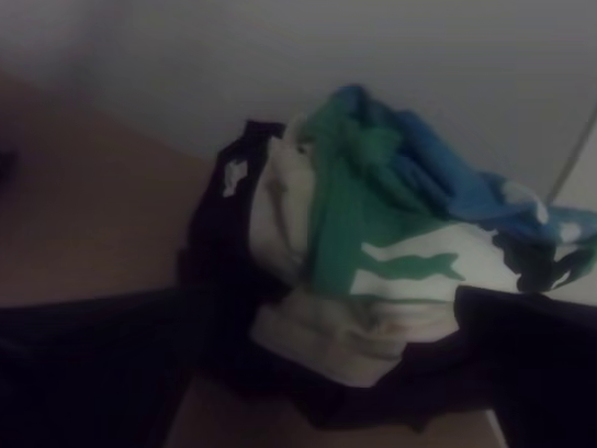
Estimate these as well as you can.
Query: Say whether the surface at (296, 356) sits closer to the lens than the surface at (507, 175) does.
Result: Yes.
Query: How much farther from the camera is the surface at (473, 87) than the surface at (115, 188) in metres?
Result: Approximately 0.224 m.
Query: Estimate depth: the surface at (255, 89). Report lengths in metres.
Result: Approximately 0.633 m.
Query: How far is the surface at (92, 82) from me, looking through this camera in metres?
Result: Approximately 0.623 m.
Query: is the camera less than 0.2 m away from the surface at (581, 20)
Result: No.
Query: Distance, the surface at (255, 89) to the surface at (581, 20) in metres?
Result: Approximately 0.680 m.
